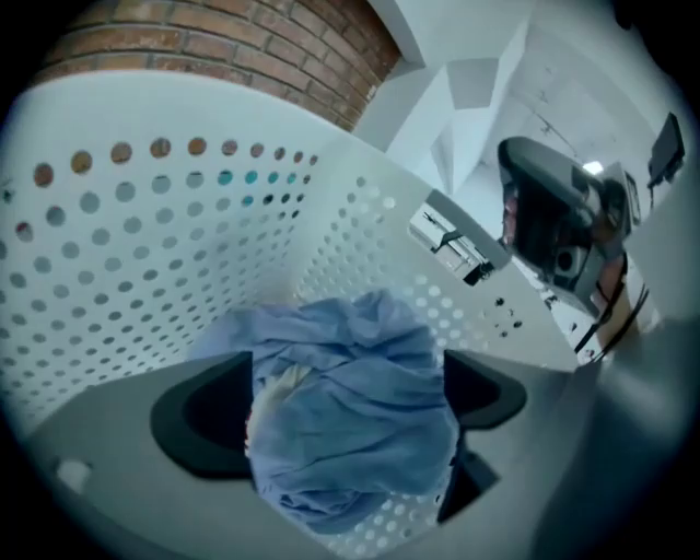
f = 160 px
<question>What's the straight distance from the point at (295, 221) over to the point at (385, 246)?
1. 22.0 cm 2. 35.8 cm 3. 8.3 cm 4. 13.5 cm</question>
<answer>3. 8.3 cm</answer>
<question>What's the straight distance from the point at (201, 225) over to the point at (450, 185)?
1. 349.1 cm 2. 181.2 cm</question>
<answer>1. 349.1 cm</answer>
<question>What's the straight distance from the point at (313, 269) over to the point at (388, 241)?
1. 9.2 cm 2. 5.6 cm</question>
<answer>1. 9.2 cm</answer>
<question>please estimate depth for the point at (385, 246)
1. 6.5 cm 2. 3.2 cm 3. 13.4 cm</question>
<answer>3. 13.4 cm</answer>
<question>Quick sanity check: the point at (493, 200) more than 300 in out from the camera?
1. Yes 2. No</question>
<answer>2. No</answer>
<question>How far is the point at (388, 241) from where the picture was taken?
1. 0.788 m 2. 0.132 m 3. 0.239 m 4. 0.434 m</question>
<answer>2. 0.132 m</answer>
